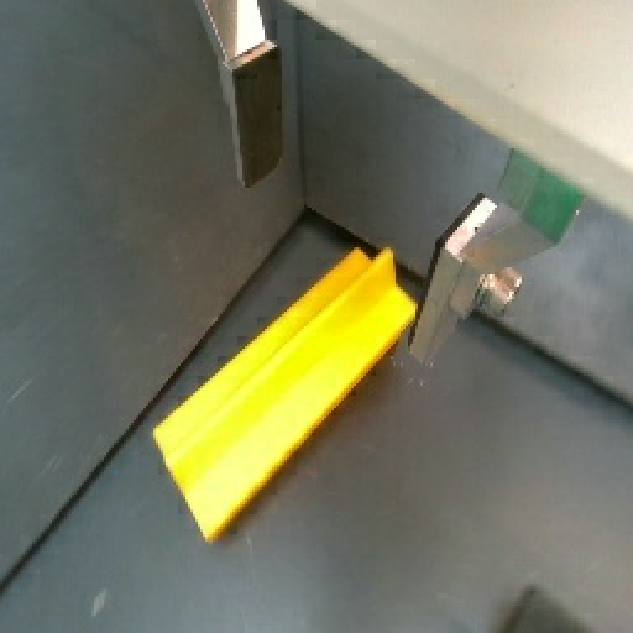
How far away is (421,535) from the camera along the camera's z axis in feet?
0.67

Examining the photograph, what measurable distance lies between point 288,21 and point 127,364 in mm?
232

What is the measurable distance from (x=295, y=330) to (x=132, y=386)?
0.334 ft

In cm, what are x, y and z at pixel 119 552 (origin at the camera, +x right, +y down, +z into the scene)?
(-10.1, 9.3, 20.4)

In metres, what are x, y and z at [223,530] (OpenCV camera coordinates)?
(-0.046, 0.086, 0.209)

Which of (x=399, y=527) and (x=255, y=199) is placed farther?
(x=255, y=199)

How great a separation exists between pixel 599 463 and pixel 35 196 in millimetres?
333

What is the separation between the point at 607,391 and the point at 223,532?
24.1cm

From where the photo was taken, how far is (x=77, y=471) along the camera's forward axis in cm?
21.3

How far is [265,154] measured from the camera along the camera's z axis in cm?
16.0

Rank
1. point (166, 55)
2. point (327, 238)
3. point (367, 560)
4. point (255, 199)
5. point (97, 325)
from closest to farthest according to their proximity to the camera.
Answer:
point (367, 560) → point (97, 325) → point (166, 55) → point (255, 199) → point (327, 238)

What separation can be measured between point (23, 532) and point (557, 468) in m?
0.29

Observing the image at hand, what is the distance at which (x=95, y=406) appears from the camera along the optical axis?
21.9 centimetres

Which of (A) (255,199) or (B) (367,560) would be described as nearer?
(B) (367,560)

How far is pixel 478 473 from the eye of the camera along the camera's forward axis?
0.22m

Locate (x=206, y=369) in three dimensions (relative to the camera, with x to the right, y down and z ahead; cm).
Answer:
(-6.8, 2.5, 25.5)

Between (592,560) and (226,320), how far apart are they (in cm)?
23.7

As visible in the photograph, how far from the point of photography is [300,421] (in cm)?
20.1

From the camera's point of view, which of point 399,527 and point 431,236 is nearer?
point 399,527

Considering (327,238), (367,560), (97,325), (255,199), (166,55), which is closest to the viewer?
(367,560)

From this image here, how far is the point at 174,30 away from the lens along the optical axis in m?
0.25

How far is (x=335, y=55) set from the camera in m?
0.30

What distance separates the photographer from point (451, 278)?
0.11m
